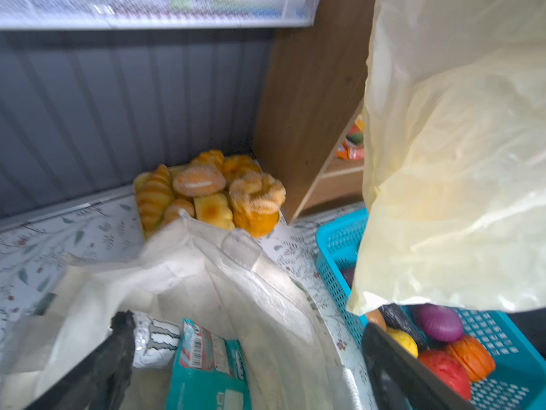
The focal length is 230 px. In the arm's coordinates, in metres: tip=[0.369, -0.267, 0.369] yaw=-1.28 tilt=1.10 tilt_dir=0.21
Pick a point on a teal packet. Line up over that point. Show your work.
Teal packet: pixel (209, 376)
Where the gripper would land: (212, 371)
Offset right in the image ≈ -0.004 m
Offset up in the image ≈ -0.006 m
Image right, in the arm's axes = (cos(yaw), sin(yaw)) = (cos(-1.28), sin(-1.28)) = (0.287, -0.958)
Image up, in the arm's axes = (-sin(yaw), cos(yaw)) = (0.958, 0.287)
Move = offset right * image right + offset up * image up = -0.004 * (0.287, -0.958) + (-0.006) * (0.958, 0.287) = (-0.007, 0.002) m
Target = tip + move = (0.369, -0.267) + (-0.007, 0.002) = (0.362, -0.265) m
Length of the move = sqrt((-0.007)^2 + 0.002^2) = 0.007 m
Lined up before the move (within 0.02 m)? 0.007 < 0.02, so yes
